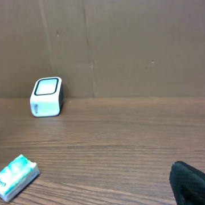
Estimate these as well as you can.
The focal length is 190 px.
What offset, measured in the gripper's frame, separates the fingertips from the pack @ 15,176? 117mm to the left / 178mm down / 162mm forward.
